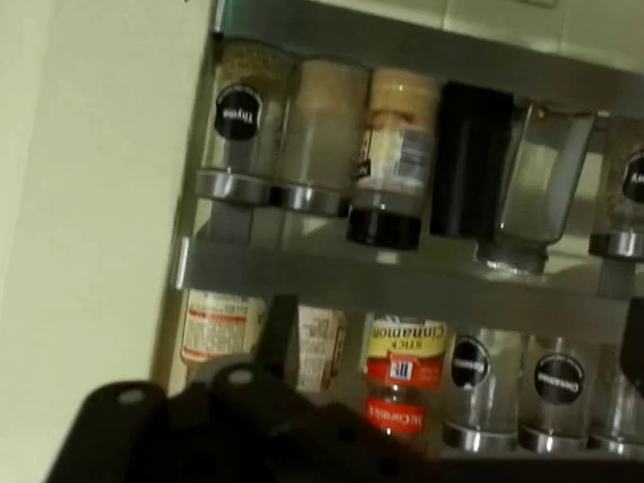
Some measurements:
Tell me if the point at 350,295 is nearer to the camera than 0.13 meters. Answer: Nope
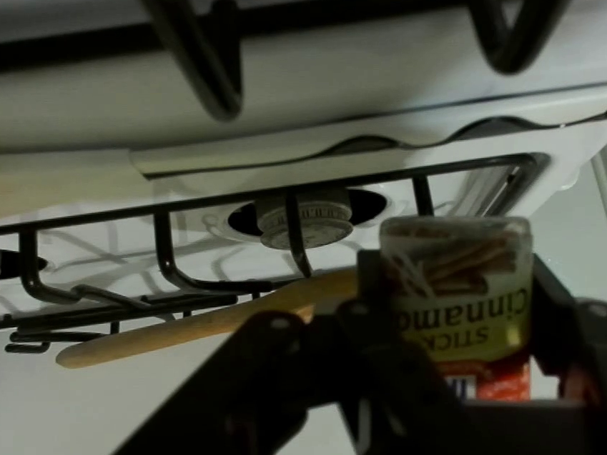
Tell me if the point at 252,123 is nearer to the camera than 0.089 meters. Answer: Nope
